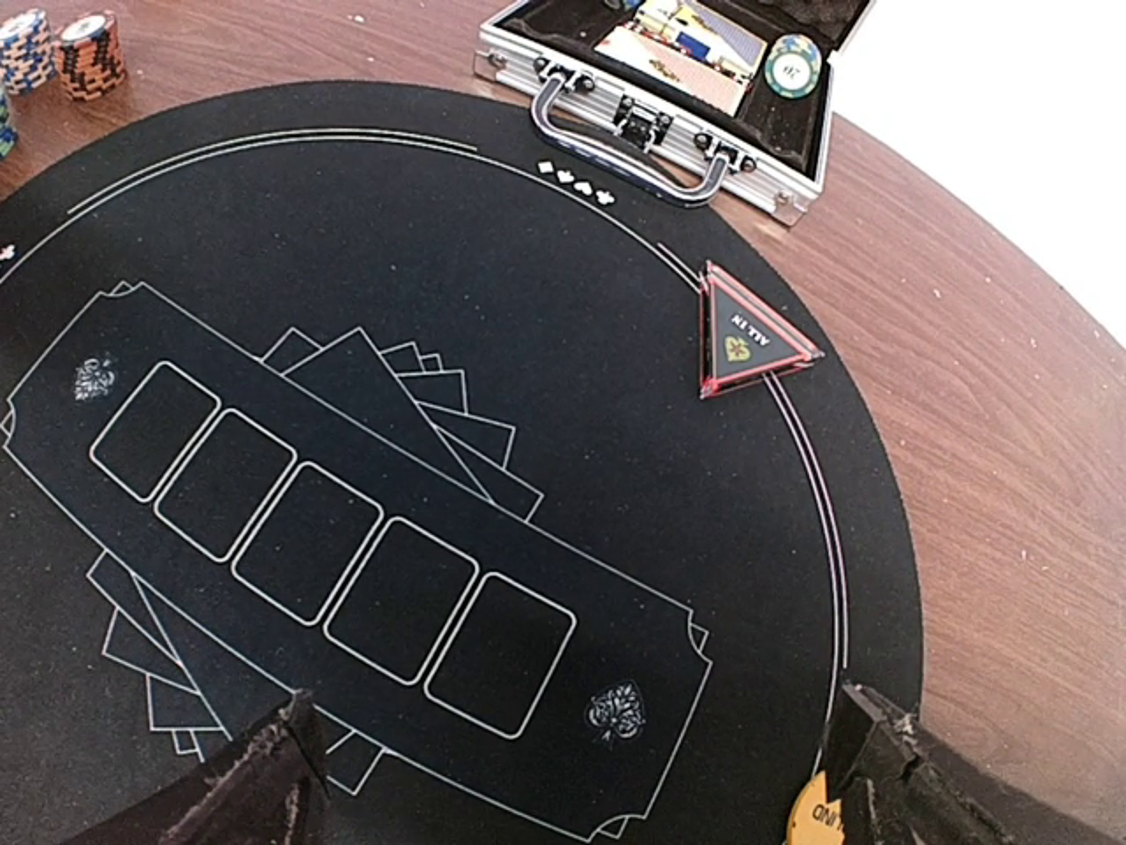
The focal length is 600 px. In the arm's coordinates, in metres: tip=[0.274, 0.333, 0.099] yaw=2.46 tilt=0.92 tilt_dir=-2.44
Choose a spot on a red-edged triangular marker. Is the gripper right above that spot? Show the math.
Red-edged triangular marker: pixel (748, 342)
Where the gripper would land: (513, 724)
Gap right in the image ≈ 0.097 m
Gap up in the image ≈ 0.151 m
Image right, in the arm's axes = (cos(yaw), sin(yaw)) = (cos(2.46), sin(2.46)) = (-0.777, 0.630)
Image up, in the arm's axes = (-sin(yaw), cos(yaw)) = (-0.630, -0.777)
Move = gap right * image right + gap up * image up = 0.097 * (-0.777, 0.630) + 0.151 * (-0.630, -0.777) = (-0.170, -0.056) m
Goal = tip + move = (0.274, 0.333) + (-0.170, -0.056) = (0.104, 0.277) m
Length of the move = sqrt((-0.170)^2 + (-0.056)^2) = 0.179 m
Lined up (within 0.02 m)? 0.179 >= 0.02, so no
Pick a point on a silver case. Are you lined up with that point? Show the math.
Silver case: pixel (783, 192)
Where the gripper would land: (513, 724)
Gap right in the image ≈ 0.134 m
Gap up in the image ≈ 0.248 m
Image right, in the arm's axes = (cos(yaw), sin(yaw)) = (cos(2.46), sin(2.46)) = (-0.777, 0.630)
Image up, in the arm's axes = (-sin(yaw), cos(yaw)) = (-0.630, -0.777)
Move = gap right * image right + gap up * image up = 0.134 * (-0.777, 0.630) + 0.248 * (-0.630, -0.777) = (-0.260, -0.108) m
Goal = tip + move = (0.274, 0.333) + (-0.260, -0.108) = (0.014, 0.225) m
Length of the move = sqrt((-0.260)^2 + (-0.108)^2) = 0.282 m
Lined up (within 0.02 m)? 0.282 >= 0.02, so no
